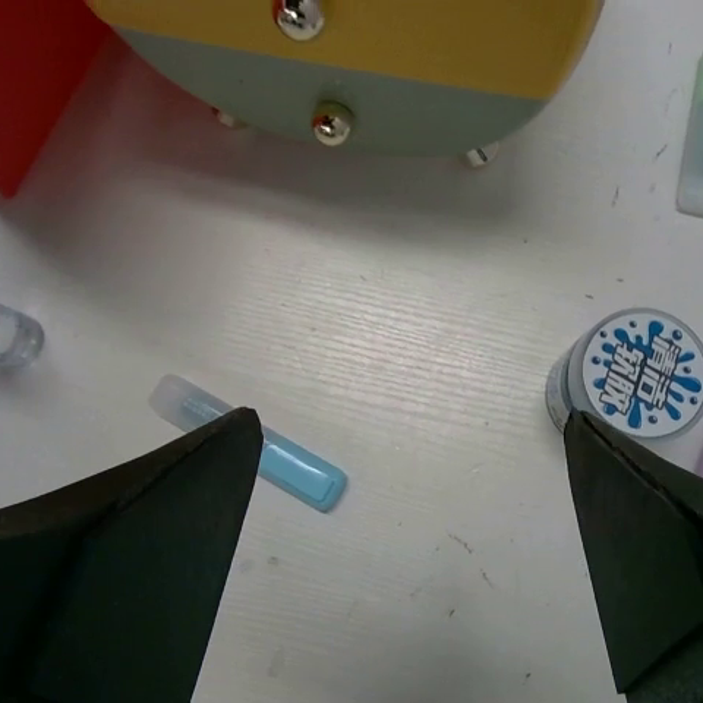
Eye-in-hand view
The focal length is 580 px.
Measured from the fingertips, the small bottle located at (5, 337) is 0.281 metres away.
